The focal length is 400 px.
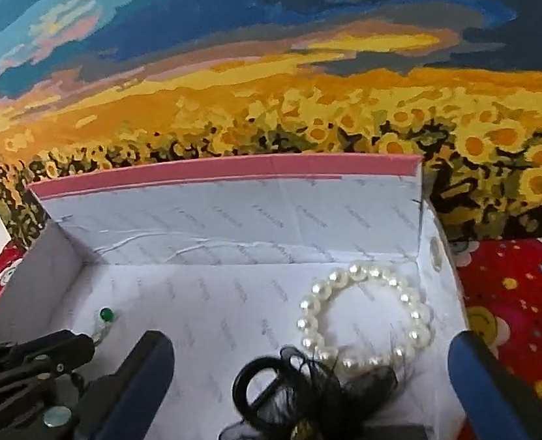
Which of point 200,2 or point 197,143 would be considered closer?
point 200,2

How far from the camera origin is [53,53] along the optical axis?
23.8cm

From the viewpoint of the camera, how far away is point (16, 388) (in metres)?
0.152

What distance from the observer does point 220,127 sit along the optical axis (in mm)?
248

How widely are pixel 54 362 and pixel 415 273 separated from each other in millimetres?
229

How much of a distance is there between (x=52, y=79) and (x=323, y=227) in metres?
0.223

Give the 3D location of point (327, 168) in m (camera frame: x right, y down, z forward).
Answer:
(0.029, -0.027, 0.206)

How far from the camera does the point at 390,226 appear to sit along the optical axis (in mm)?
228

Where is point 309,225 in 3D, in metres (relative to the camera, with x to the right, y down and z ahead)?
(0.023, 0.003, 0.244)

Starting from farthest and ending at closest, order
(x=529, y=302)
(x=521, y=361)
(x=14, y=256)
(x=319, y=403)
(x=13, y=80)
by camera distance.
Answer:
(x=14, y=256) > (x=13, y=80) > (x=529, y=302) > (x=521, y=361) > (x=319, y=403)

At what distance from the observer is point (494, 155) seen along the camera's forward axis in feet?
0.708

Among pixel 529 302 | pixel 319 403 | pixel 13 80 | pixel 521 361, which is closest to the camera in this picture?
pixel 319 403

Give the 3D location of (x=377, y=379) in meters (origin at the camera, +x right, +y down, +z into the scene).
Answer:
(0.046, 0.070, 0.162)

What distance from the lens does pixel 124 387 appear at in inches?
3.30

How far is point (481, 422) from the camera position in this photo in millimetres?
79

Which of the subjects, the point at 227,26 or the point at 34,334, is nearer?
the point at 227,26

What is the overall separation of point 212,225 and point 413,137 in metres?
0.141

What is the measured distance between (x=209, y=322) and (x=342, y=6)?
20.4 cm

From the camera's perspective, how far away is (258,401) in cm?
17.0

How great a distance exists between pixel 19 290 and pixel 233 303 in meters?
0.169

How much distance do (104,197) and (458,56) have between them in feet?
0.798

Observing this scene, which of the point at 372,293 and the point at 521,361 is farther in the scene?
the point at 372,293

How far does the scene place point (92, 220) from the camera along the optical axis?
0.940 ft
